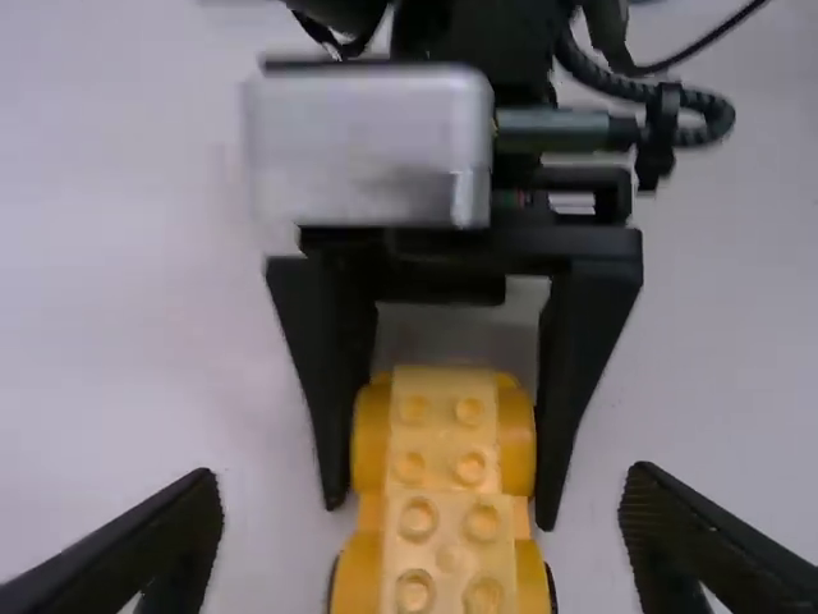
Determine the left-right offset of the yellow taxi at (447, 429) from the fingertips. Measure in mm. Right 7 millimetres.
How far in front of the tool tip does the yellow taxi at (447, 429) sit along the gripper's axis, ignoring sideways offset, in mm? Around 41 millimetres.
